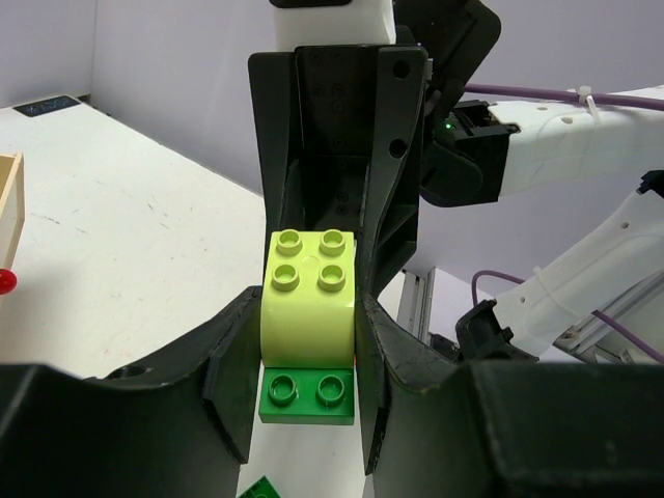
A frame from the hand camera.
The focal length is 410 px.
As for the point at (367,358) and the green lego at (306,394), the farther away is the green lego at (306,394).
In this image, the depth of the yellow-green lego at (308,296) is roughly 137 millimetres.
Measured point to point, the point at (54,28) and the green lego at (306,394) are 782 millimetres apart.
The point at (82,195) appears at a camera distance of 560 millimetres.
